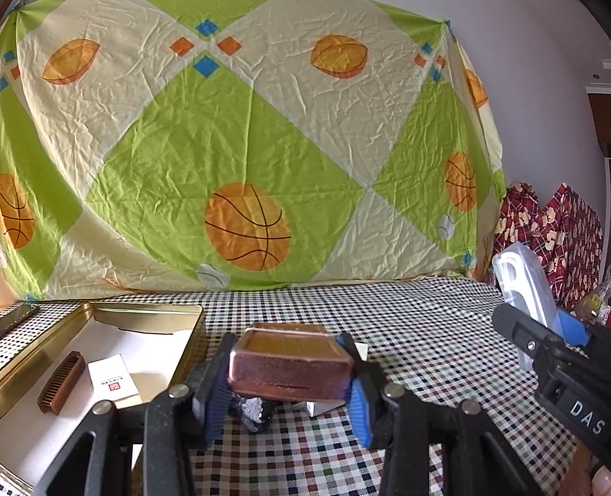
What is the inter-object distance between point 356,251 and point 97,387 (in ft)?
1.620

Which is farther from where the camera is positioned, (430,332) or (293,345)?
(430,332)

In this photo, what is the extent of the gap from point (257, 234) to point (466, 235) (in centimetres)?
54.5

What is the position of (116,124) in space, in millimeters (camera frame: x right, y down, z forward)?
(-321, -227, 341)

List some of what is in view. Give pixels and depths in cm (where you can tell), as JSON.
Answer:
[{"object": "small copper-coloured tin", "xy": [290, 363], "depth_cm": 8.0}, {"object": "open gold tin", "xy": [189, 324]}, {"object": "dark phone-like slab", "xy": [9, 321]}, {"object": "white box", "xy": [322, 407]}, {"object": "checked worktop", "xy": [403, 324], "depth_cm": 39.5}, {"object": "small white card packet", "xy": [113, 378], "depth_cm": 17.5}]

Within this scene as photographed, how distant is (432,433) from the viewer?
0.059 m

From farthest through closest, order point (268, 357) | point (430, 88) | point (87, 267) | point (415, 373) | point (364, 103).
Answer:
1. point (430, 88)
2. point (364, 103)
3. point (87, 267)
4. point (415, 373)
5. point (268, 357)

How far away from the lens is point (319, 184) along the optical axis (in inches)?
19.23

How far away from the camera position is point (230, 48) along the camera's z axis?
1.256 ft

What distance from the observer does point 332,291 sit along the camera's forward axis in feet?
1.733

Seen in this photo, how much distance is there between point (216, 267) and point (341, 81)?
0.449 meters

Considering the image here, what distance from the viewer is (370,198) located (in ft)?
1.732

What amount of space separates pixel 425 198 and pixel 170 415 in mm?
634

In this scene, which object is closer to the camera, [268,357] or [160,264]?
[268,357]

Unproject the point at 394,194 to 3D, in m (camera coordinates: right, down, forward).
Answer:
(0.191, -0.116, 0.545)

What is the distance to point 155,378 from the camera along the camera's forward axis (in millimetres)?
223

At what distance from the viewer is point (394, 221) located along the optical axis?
55.6cm

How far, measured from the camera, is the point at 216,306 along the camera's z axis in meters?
0.429
